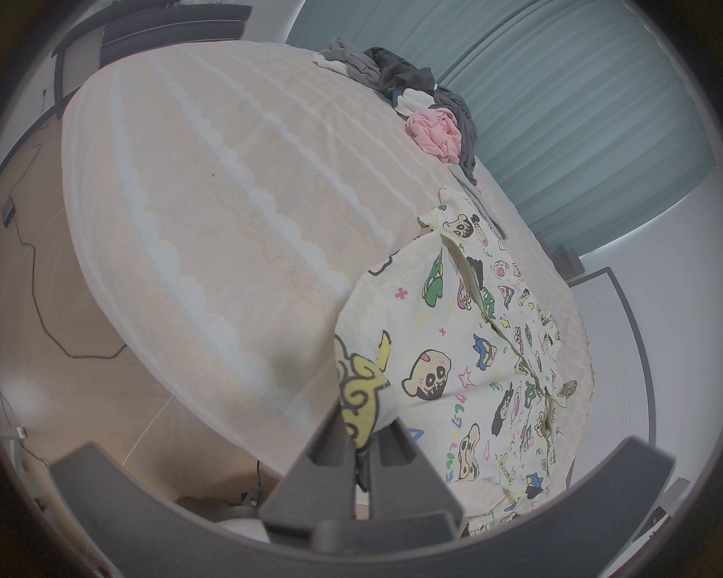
(1) How far apart are pixel (303, 347) and pixel (259, 403) in real space, point to point?
Solution: 0.043 meters.
(2) What's the camera depth reading for pixel (517, 194)?
Solution: 1.132 meters.
(3) Depth to pixel (303, 347), please.
Solution: 0.112 meters.
